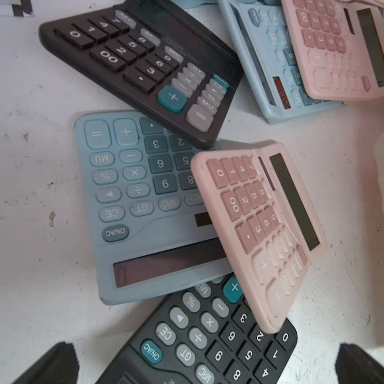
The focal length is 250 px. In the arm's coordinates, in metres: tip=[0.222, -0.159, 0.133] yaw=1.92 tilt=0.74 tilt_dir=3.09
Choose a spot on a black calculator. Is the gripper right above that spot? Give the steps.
Black calculator: pixel (192, 376)
Where the gripper would land: (174, 316)
Offset right in the picture: about 0.016 m
Offset up in the picture: about -0.041 m
Picture right, in the arm's axes = (cos(yaw), sin(yaw)) = (cos(1.92), sin(1.92)) = (-0.342, 0.940)
Picture up, in the arm's axes = (-sin(yaw), cos(yaw)) = (-0.940, -0.342)
Move = offset right * picture right + offset up * picture up = 0.016 * (-0.342, 0.940) + (-0.041) * (-0.940, -0.342) = (0.033, 0.029) m
Goal = tip + move = (0.222, -0.159) + (0.033, 0.029) = (0.255, -0.130) m
Length of the move = sqrt(0.033^2 + 0.029^2) = 0.044 m
Lined up (within 0.02 m)? 0.044 >= 0.02, so no
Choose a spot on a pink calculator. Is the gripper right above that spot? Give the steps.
Pink calculator: pixel (262, 230)
Where the gripper would land: (174, 316)
Offset right in the picture: about 0.057 m
Offset up in the picture: about 0.059 m
Picture right, in the arm's axes = (cos(yaw), sin(yaw)) = (cos(1.92), sin(1.92)) = (-0.342, 0.940)
Picture up, in the arm's axes = (-sin(yaw), cos(yaw)) = (-0.940, -0.342)
Move = offset right * picture right + offset up * picture up = 0.057 * (-0.342, 0.940) + 0.059 * (-0.940, -0.342) = (-0.075, 0.033) m
Goal = tip + move = (0.222, -0.159) + (-0.075, 0.033) = (0.147, -0.126) m
Length of the move = sqrt((-0.075)^2 + 0.033^2) = 0.082 m
Lined up (within 0.02 m)? 0.082 >= 0.02, so no
